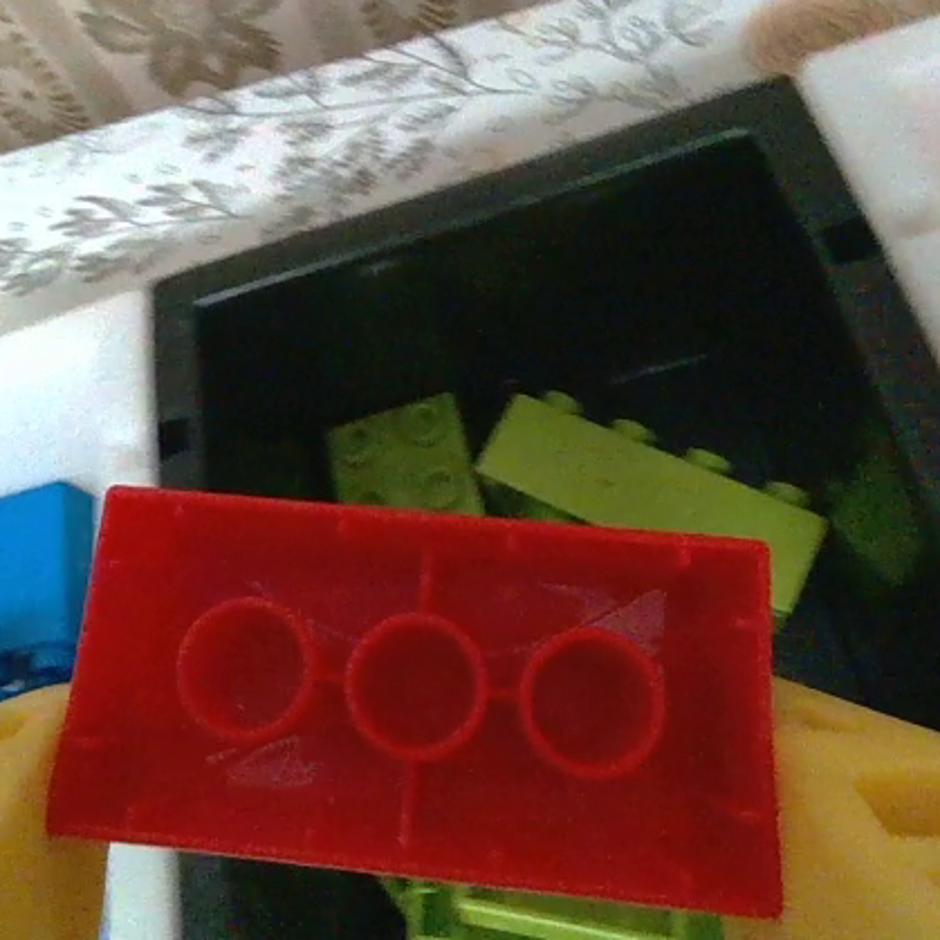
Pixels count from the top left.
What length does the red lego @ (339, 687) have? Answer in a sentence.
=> The estimated length of the red lego @ (339, 687) is 63 millimeters.
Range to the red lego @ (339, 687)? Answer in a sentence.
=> From the viewpoint of this photo, the red lego @ (339, 687) is 81 millimeters away.
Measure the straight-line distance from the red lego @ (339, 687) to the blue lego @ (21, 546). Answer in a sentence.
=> The red lego @ (339, 687) and the blue lego @ (21, 546) sit about 147 millimeters from each other.
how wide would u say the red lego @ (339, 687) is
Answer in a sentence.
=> A grasp on the red lego @ (339, 687) requires a jaw opening of about 31 millimeters.
